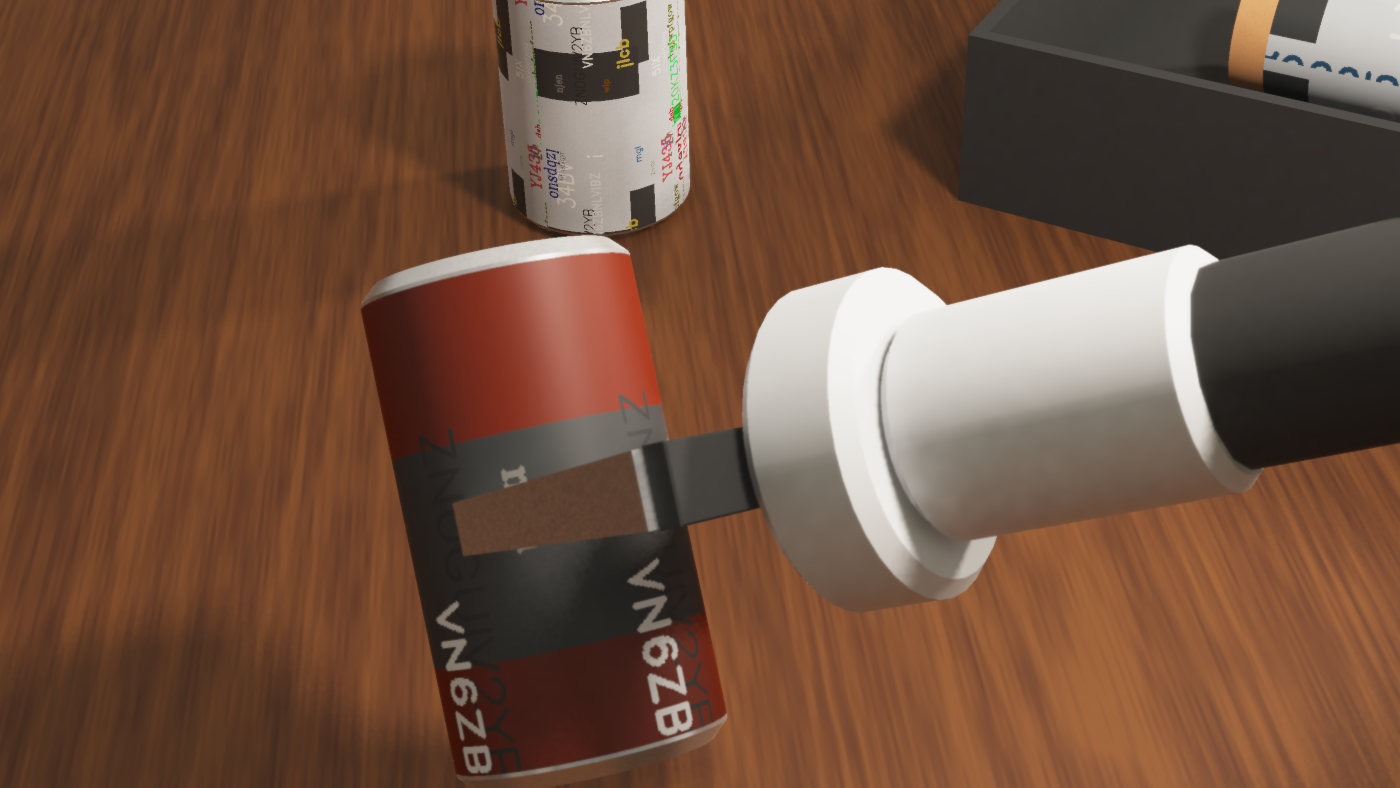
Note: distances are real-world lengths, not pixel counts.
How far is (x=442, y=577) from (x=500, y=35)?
1.180 ft

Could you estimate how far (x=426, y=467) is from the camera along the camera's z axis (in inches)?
18.14

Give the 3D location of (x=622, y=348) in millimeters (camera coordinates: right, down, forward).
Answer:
(-18, -11, 467)

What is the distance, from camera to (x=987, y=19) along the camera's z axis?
2.591 ft

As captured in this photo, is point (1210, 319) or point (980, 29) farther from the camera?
point (980, 29)

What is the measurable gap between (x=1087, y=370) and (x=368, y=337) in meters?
0.18

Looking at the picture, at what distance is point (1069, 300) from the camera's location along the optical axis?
0.39 metres

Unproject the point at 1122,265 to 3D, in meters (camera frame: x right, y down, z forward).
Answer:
(0.082, -0.025, 0.393)

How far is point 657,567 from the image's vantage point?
462mm

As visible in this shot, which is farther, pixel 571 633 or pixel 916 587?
pixel 571 633

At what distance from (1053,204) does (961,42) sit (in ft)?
0.52

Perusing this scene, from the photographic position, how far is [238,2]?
0.98 m

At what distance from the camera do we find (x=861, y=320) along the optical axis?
0.41 meters

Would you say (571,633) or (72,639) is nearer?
(571,633)

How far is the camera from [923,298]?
434 millimetres

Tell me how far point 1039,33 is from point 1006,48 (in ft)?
0.23

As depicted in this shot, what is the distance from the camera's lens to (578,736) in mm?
450
